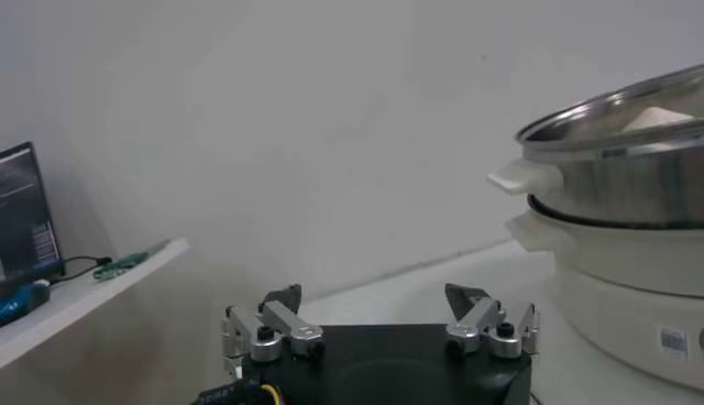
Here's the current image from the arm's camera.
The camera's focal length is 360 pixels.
From the lens, the steamer at column 627, row 165 is about 25.1 centimetres away.
From the lens, the surface at column 666, row 330 is about 27.6 centimetres away.
From the lens, the surface at column 601, row 175 is about 27.0 centimetres away.
From the lens, the surface at column 18, row 313 is about 42.5 centimetres away.
